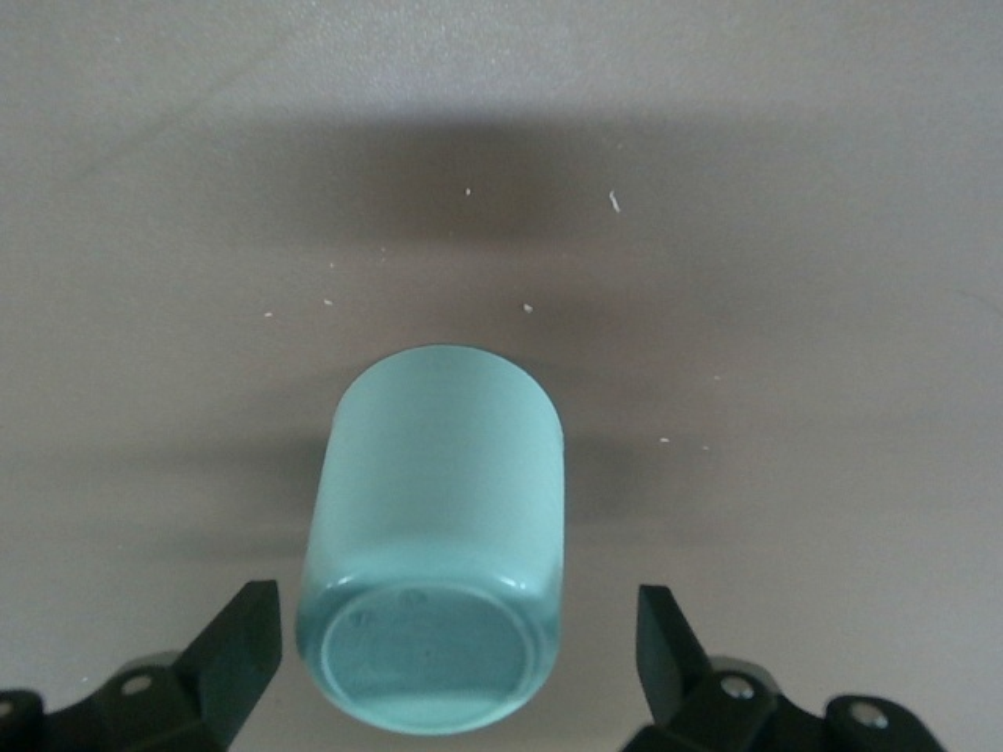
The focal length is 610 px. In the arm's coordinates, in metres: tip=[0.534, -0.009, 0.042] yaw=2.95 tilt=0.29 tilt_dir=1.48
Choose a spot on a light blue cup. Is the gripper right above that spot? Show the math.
Light blue cup: pixel (430, 619)
Where the gripper would land: (465, 599)
Offset right in the image ≈ -0.006 m
Offset up in the image ≈ 0.028 m, ignoring height (the point only appears below the landing spot because of the viewpoint)
Image right, in the arm's axes = (cos(yaw), sin(yaw)) = (cos(2.95), sin(2.95)) = (-0.982, 0.190)
Image up, in the arm's axes = (-sin(yaw), cos(yaw)) = (-0.190, -0.982)
Move = offset right * image right + offset up * image up = -0.006 * (-0.982, 0.190) + 0.028 * (-0.190, -0.982) = (0.001, -0.029) m
Goal = tip + move = (0.534, -0.009) + (0.001, -0.029) = (0.535, -0.038) m
Distance to move = sqrt(0.001^2 + (-0.029)^2) = 0.029 m
Lined up (within 0.02 m)? 0.029 >= 0.02, so no
